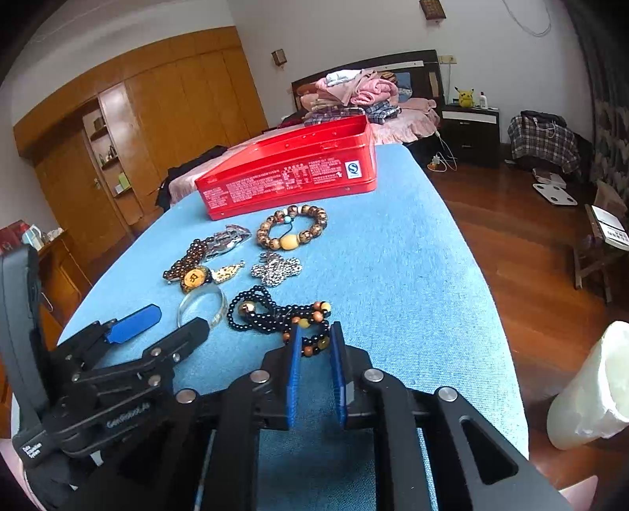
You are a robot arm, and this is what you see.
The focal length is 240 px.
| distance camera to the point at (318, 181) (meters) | 0.27 |
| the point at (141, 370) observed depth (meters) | 0.09 |
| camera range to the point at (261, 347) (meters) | 0.13 |
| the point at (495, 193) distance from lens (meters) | 1.16 |
